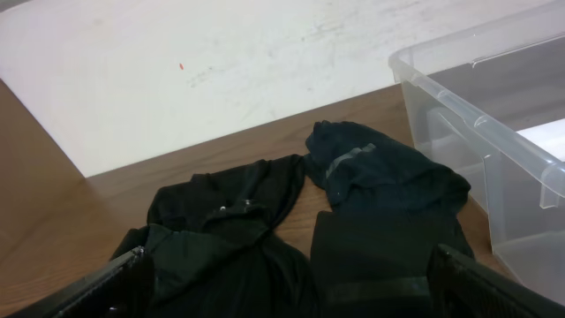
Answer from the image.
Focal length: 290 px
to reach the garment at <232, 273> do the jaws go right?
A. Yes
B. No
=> B
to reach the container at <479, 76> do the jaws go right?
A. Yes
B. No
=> A
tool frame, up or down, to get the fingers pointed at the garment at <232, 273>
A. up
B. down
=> B
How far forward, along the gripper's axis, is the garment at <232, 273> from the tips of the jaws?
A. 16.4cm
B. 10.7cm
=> B
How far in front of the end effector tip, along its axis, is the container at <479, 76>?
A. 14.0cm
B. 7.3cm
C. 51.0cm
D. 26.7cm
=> D
